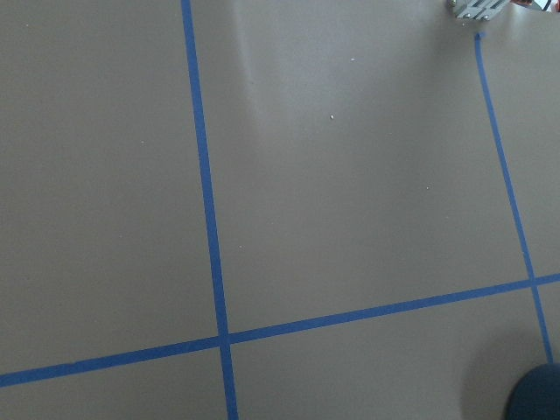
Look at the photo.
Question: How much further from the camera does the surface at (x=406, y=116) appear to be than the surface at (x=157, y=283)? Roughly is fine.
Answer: 12 cm

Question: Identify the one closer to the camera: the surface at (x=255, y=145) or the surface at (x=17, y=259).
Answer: The surface at (x=17, y=259)

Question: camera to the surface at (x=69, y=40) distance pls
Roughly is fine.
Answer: 40 cm

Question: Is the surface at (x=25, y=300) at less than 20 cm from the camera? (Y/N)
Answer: N

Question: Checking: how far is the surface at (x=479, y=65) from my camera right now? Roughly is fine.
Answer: 56 cm

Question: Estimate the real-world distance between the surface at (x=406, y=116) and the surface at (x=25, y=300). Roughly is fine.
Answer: 45 cm

